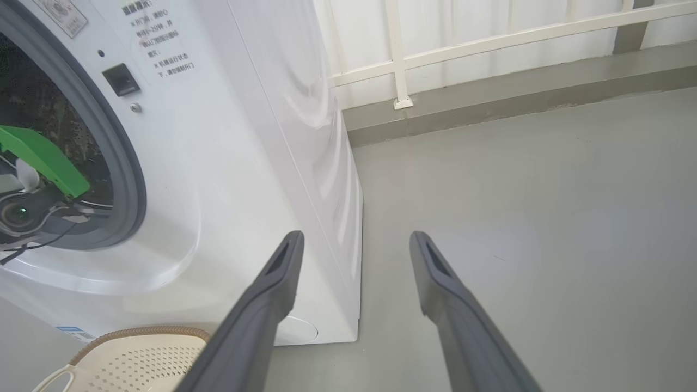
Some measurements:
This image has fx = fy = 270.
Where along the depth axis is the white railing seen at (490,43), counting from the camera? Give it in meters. The depth is 0.848 metres.
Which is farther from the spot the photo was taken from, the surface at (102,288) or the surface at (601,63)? The surface at (601,63).
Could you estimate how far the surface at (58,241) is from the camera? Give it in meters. About 0.334 metres from the camera.
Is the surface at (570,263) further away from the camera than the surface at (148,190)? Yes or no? Yes.
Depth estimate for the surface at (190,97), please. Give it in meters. The camera is 0.190 metres from the surface at (190,97).
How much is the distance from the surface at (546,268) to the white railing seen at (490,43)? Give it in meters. The distance is about 0.737 metres.
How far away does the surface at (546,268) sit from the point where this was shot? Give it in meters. Estimated at 0.450 metres.
